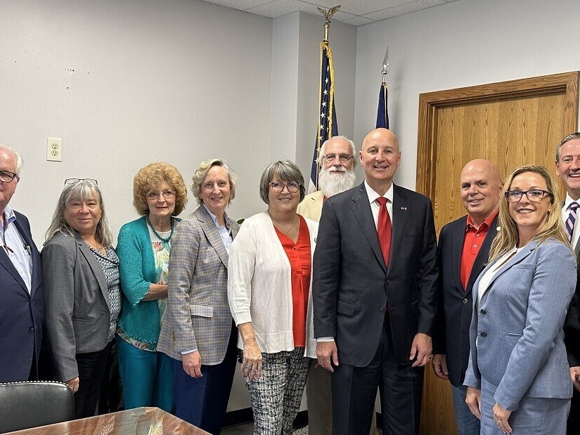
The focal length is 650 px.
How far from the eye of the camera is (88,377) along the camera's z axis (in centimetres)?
299

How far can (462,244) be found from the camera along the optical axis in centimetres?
279

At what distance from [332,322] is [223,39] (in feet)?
8.02

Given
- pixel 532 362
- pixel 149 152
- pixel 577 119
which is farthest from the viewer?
pixel 149 152

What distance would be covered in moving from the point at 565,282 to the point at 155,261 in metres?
1.92

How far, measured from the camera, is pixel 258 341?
284cm

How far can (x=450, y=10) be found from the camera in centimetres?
420

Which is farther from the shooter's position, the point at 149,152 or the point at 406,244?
the point at 149,152

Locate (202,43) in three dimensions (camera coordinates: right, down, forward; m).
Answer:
(-0.59, -1.17, 4.36)

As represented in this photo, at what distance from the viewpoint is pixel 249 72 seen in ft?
15.1

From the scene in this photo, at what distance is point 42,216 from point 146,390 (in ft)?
4.10

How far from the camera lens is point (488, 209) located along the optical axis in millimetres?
2785

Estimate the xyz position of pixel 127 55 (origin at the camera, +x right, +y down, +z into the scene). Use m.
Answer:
(-1.01, -1.01, 4.05)

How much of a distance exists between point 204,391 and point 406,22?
2.90 metres

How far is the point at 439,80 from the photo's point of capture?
4.28 meters

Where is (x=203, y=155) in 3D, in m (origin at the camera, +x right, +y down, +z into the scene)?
(-0.58, -0.42, 4.40)

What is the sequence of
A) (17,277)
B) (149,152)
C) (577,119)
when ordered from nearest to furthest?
(17,277)
(577,119)
(149,152)

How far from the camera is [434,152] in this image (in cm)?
439

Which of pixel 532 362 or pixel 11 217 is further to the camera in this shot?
pixel 11 217

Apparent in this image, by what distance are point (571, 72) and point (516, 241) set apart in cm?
160

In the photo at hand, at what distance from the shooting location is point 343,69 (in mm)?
4794

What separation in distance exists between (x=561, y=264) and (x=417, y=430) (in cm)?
108

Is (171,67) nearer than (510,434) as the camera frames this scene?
No
